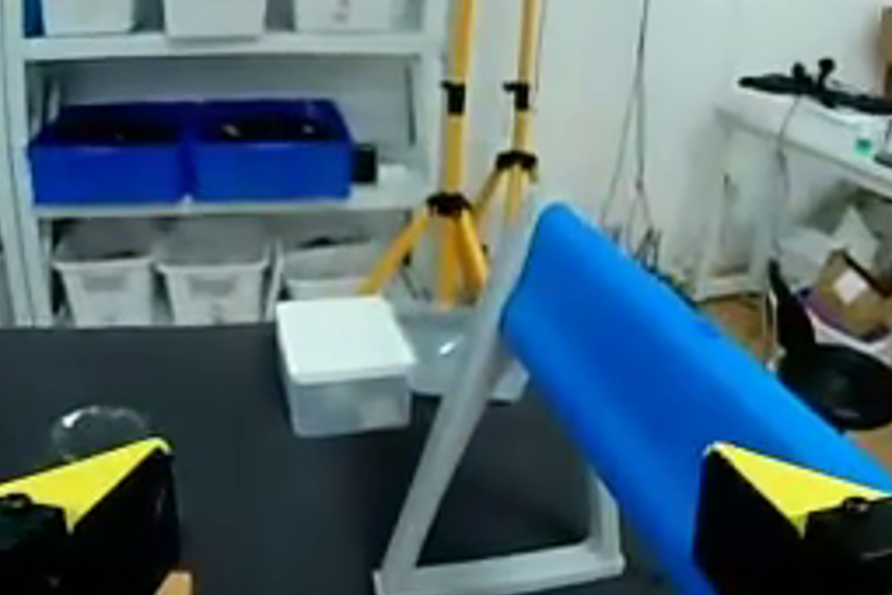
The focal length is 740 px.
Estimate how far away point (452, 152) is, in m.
1.87
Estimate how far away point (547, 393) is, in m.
0.30
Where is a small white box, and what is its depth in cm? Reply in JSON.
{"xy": [344, 355], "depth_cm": 59.6}
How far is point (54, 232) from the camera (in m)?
1.98
